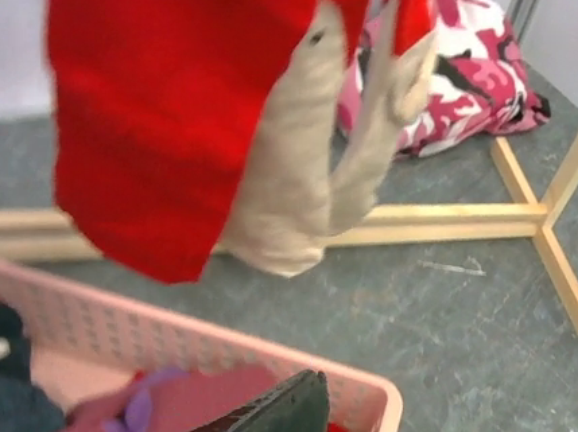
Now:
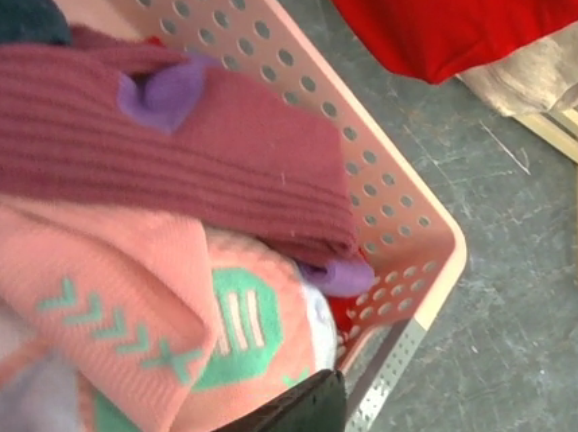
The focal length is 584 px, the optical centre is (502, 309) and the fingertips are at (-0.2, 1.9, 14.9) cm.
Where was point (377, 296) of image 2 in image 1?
out of view
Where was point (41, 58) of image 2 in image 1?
out of view
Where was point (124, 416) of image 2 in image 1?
out of view
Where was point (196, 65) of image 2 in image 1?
[143, 390]
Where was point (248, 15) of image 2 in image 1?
[167, 332]
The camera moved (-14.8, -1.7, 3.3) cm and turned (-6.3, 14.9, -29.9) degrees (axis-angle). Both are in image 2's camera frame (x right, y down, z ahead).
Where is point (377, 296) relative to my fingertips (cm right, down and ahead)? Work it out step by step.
In image 1: out of view, so can't triangulate
Estimated depth ≈ 32.9 cm
Right of the camera = (x - centre x) × depth / focal length = (377 - 502) × 32.9 / 584 = -7.0 cm
Down from the camera = (y - centre y) × depth / focal length = (296 - 309) × 32.9 / 584 = -0.7 cm
From the fingertips = (right, down, depth) - fingertips = (-7.0, -0.7, 32.9) - (-0.2, 1.9, 14.9) = (-6.8, -2.6, 18.0) cm
Is that point where the fingertips would close? no
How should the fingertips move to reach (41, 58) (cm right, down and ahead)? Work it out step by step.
In image 1: out of view, so can't triangulate
Estimated depth ≈ 20.1 cm
Right of the camera ≈ -16.1 cm
Down from the camera ≈ -8.8 cm
From the fingertips = (right, down, depth) - fingertips = (-16.1, -8.8, 20.1) - (-0.2, 1.9, 14.9) = (-15.9, -10.7, 5.2) cm
Is that point where the fingertips would close? no
